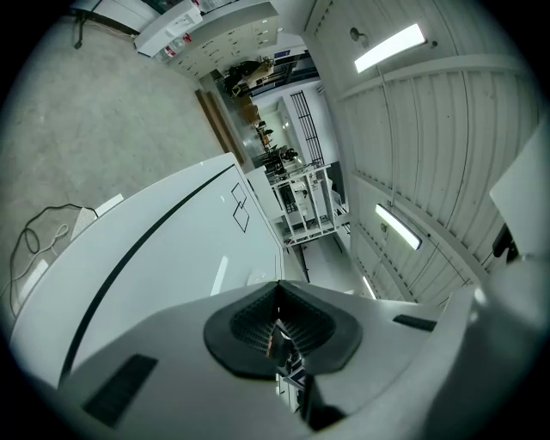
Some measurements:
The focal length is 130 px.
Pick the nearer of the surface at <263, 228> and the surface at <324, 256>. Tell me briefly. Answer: The closer one is the surface at <263, 228>.
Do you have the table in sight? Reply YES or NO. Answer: YES
